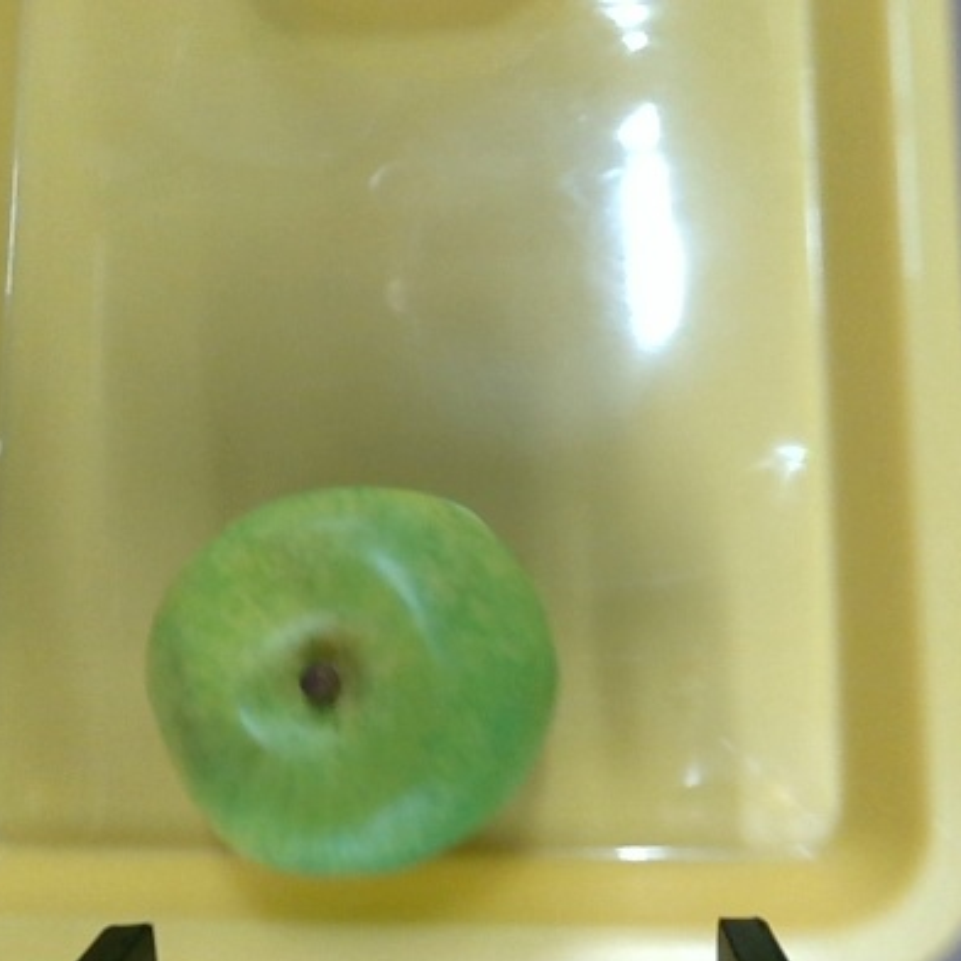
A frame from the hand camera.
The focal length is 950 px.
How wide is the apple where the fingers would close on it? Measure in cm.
7.3 centimeters.
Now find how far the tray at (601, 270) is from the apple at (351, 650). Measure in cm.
13.2 centimeters.
